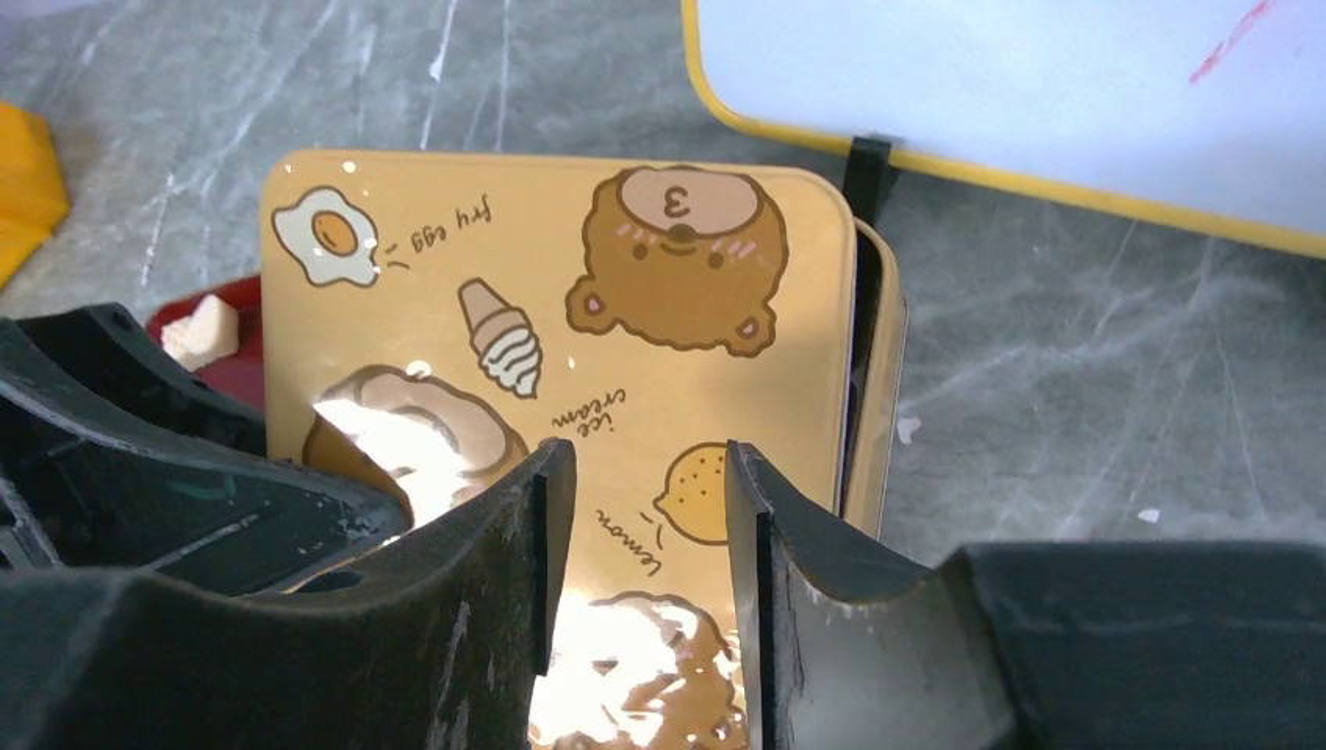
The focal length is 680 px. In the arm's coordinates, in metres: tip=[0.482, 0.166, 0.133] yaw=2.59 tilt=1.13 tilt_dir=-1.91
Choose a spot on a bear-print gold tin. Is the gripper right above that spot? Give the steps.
Bear-print gold tin: pixel (605, 277)
Where the gripper would land: (792, 482)
Gap right in the picture ~ -0.016 m
Gap up in the picture ~ 0.047 m
Picture right, in the arm's axes = (cos(yaw), sin(yaw)) = (cos(2.59), sin(2.59)) = (-0.852, 0.524)
Picture up, in the arm's axes = (-sin(yaw), cos(yaw)) = (-0.524, -0.852)
Move = gap right * picture right + gap up * picture up = -0.016 * (-0.852, 0.524) + 0.047 * (-0.524, -0.852) = (-0.011, -0.048) m
New position = tip + move = (0.482, 0.166) + (-0.011, -0.048) = (0.471, 0.118) m
Length of the move = sqrt((-0.011)**2 + (-0.048)**2) = 0.049 m
Lined up (within 0.02 m)? 0.049 >= 0.02, so no
